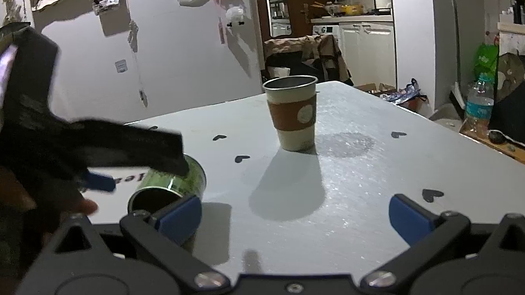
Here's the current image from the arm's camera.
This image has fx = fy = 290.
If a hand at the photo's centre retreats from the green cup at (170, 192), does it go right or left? Right.
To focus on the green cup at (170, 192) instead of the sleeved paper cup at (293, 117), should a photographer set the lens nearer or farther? Nearer.
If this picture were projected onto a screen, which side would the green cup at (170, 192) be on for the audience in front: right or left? Left.
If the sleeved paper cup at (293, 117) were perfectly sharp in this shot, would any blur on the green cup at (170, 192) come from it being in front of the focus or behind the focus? In front of the focus.
